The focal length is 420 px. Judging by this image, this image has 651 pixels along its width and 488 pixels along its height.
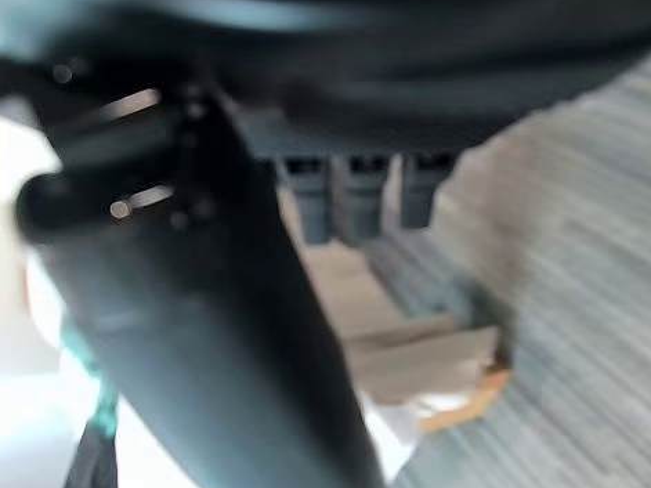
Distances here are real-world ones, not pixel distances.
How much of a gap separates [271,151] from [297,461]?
0.05m

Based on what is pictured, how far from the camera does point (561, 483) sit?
0.72 meters

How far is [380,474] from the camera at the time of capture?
0.09 meters

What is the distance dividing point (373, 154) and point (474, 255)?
0.85 meters

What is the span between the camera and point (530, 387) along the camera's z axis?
0.76 m

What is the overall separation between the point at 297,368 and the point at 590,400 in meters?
0.81

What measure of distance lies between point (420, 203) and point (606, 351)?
2.311ft

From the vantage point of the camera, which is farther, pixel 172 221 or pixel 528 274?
pixel 528 274

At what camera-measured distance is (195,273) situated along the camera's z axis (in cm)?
5.4

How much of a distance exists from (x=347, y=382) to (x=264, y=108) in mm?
50

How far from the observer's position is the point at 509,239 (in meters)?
0.80

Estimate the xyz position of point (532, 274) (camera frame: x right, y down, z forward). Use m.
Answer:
(0.396, 0.058, 0.762)

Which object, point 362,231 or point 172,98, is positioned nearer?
point 172,98

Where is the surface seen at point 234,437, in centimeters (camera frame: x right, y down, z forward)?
(-1.4, 3.1, 6.8)

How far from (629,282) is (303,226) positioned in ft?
2.28

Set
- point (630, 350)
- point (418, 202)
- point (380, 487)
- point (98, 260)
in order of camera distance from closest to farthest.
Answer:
point (98, 260) → point (380, 487) → point (418, 202) → point (630, 350)

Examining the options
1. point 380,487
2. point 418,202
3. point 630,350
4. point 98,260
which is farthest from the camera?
point 630,350

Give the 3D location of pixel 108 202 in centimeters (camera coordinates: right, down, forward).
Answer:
(-2.5, -0.5, 5.2)

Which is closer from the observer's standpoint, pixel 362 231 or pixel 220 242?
pixel 220 242

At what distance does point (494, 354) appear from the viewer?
0.83 metres

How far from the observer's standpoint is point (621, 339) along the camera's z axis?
64.4cm

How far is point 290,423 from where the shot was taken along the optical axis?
6.8cm

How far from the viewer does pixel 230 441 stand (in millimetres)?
68
